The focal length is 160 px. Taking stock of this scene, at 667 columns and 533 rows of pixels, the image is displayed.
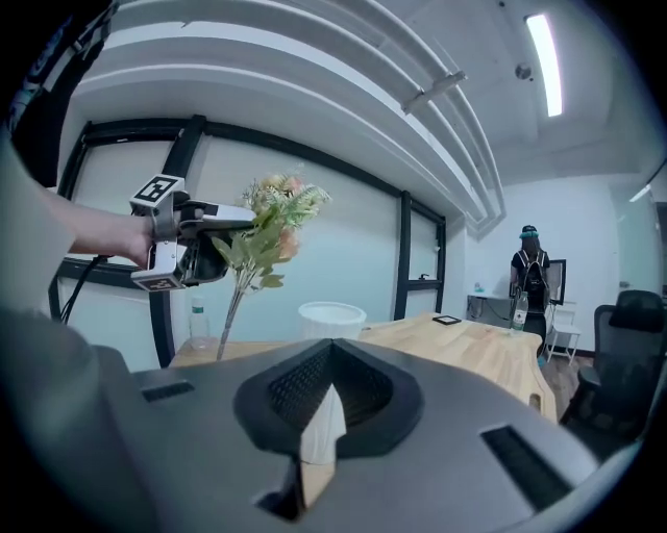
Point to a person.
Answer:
(532,276)

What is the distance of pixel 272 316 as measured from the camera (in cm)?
86.9

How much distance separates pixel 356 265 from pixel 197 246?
1053mm

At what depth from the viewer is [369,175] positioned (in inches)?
45.78

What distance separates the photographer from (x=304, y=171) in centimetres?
95.8

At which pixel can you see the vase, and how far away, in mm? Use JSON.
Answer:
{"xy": [335, 311], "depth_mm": 187}

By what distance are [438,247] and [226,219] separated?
87.25 inches

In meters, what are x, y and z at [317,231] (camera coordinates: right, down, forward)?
(-0.113, -0.198, 1.009)

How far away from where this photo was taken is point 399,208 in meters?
1.401

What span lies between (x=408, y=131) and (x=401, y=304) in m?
1.407

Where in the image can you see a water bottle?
[198, 325]

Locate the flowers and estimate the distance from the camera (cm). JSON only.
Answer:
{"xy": [274, 213], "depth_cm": 20.9}

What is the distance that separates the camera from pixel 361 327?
15.8 centimetres

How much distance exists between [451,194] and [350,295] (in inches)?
62.51

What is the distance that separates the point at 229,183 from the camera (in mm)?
734

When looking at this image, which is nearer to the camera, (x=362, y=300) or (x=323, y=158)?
(x=323, y=158)

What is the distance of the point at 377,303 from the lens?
1296 mm

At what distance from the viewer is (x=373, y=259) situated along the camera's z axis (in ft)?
4.136

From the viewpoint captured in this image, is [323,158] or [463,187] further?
[463,187]

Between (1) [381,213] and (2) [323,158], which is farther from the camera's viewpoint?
(1) [381,213]

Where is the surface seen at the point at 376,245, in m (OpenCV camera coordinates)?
(0.351, -0.140, 1.277)
